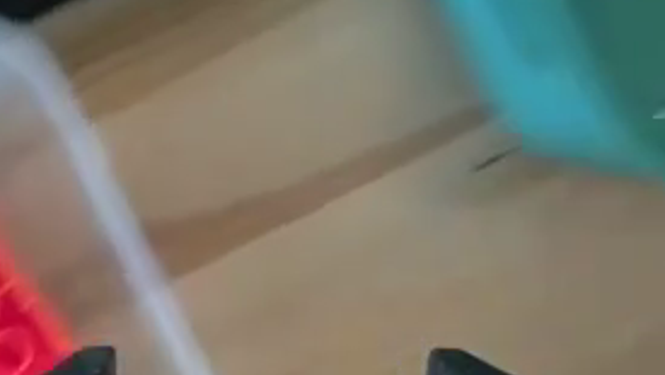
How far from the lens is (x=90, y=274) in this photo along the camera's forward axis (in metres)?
0.24

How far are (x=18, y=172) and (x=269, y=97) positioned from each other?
8.4cm

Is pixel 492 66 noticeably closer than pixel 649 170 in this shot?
No

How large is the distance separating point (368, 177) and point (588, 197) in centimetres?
7.5

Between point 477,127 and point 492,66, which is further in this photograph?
point 477,127

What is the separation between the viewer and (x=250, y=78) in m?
0.26

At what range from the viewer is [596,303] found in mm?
275

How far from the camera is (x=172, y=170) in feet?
0.82

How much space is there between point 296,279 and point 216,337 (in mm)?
32

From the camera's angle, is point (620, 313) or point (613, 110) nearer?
point (613, 110)

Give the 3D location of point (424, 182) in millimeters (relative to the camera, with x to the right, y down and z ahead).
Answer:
(29, -1, 266)

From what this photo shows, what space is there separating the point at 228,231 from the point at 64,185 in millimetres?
55

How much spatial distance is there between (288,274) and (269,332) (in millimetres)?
20

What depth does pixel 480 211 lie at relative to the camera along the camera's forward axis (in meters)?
0.27

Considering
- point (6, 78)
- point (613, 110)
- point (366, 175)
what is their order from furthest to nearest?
point (366, 175) > point (6, 78) > point (613, 110)

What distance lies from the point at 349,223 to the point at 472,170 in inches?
1.77

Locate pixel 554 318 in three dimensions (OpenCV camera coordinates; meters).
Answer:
(0.073, 0.044, 0.272)

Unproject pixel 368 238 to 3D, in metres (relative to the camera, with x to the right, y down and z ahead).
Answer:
(0.011, 0.017, 0.261)

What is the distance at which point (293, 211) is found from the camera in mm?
256

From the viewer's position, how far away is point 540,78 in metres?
0.22

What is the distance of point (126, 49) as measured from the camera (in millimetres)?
248

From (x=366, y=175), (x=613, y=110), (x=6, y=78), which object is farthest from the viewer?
(x=366, y=175)

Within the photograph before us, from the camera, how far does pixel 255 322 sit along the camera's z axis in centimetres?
25.1
